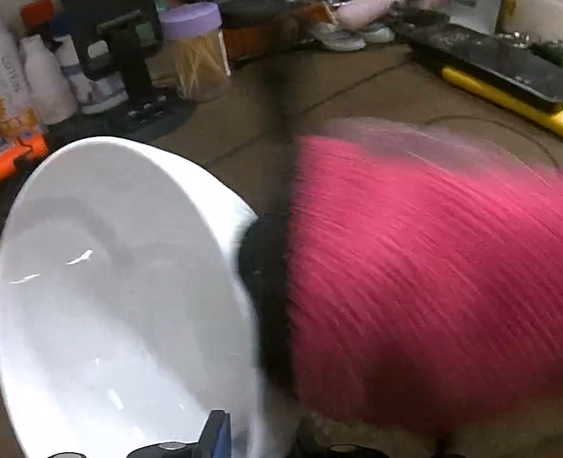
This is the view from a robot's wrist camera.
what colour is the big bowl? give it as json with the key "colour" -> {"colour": "white"}
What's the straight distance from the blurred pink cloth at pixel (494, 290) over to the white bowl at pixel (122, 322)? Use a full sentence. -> The blurred pink cloth at pixel (494, 290) and the white bowl at pixel (122, 322) are 5.0 inches apart.
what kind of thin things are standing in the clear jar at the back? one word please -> sticks
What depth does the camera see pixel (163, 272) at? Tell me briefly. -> The distance from the camera to pixel (163, 272) is 5.9 inches.
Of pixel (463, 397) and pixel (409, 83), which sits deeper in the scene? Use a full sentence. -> In this photo, of pixel (463, 397) and pixel (409, 83), the more distant one is pixel (409, 83).
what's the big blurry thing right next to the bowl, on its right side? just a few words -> a pink cloth
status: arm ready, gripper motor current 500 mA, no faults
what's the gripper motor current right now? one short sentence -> the gripper motor current is 500 mA.
